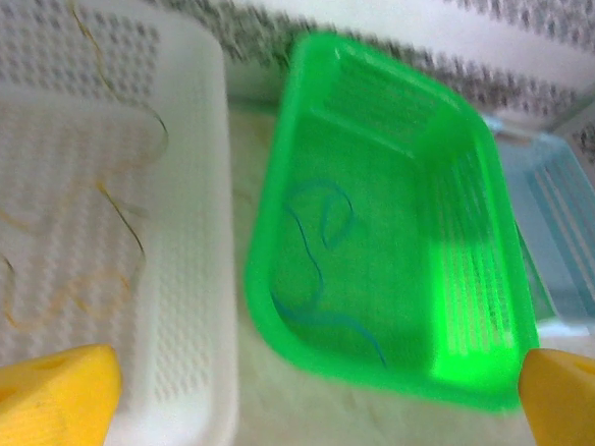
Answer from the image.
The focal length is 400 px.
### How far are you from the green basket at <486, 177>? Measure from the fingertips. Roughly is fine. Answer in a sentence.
The green basket at <486, 177> is 42 cm away.

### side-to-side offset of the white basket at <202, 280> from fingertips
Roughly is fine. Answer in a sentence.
It's 7 cm left.

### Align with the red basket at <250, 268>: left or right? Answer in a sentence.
No red basket in view, so I can't say.

